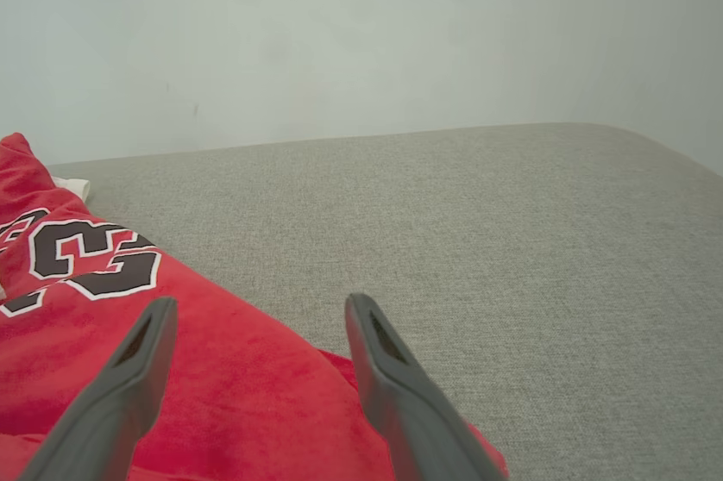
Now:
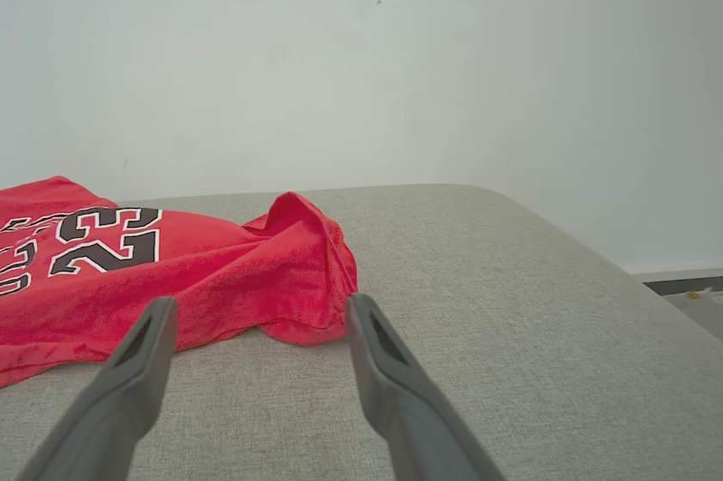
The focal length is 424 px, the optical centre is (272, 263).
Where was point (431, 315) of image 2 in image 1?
[594, 283]
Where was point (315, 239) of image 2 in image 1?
moved
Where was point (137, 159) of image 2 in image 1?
[209, 106]
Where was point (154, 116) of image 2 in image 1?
[226, 56]
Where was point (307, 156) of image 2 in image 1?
[396, 95]
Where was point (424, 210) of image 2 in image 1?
[555, 153]
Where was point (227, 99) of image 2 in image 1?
[307, 32]
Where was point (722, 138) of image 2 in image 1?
out of view
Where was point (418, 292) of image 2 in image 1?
[570, 254]
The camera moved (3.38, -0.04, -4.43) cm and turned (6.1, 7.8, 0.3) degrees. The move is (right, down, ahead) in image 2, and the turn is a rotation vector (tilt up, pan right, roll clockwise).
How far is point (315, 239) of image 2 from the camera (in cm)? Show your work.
Match in image 1: it moved, so can't triangulate
Depth: about 25.3 cm
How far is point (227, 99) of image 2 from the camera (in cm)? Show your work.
Match in image 1: (307, 32)
Lens distortion: small
With the camera's turn undone = (307, 32) rotated by (-6.1, -7.8, -0.3) degrees = (248, 88)
Parallax in x = 248 - 227 = 21 px
Pixels from centre = 248 - 272 = -24 px
Depth = (focal length * move right - pixels from centre * move ahead) / parallax = (424 * 3.38 - (-24) * (-4.43)) / 21 = (1433.12 - 106.32) / 21 = 1326.8 / 21 = 63.2 cm
